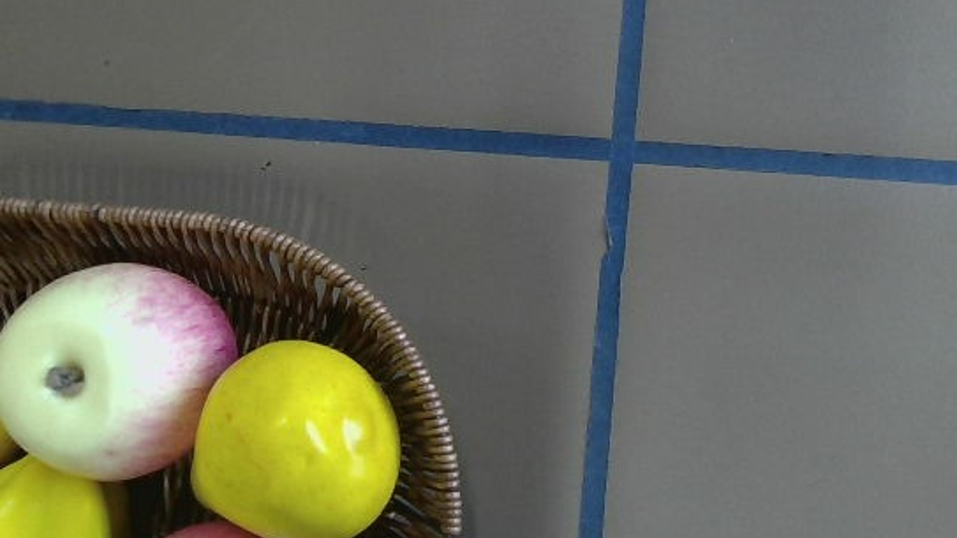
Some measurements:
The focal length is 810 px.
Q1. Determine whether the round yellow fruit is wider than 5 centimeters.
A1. Yes.

